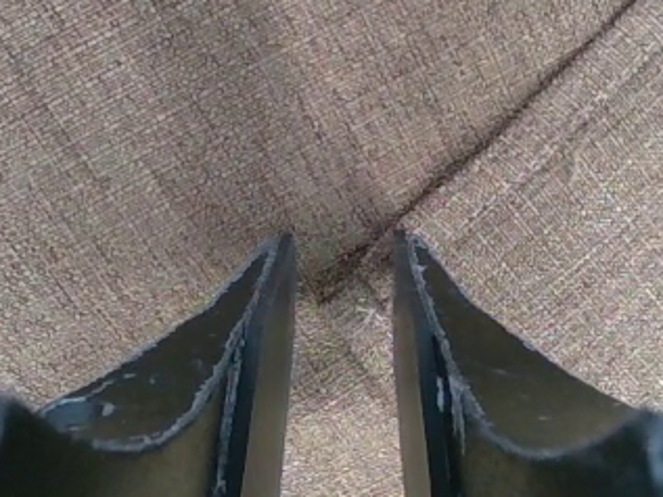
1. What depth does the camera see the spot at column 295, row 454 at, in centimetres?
17 centimetres
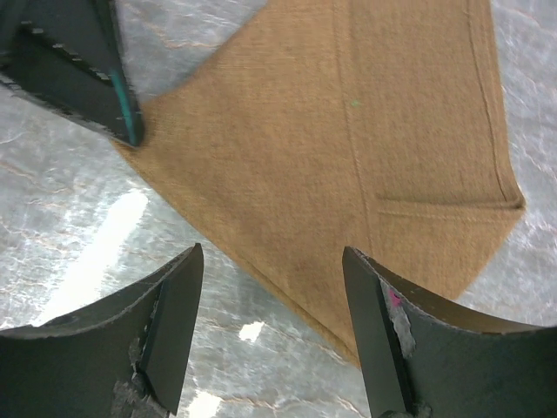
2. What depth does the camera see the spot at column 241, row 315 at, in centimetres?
23 centimetres
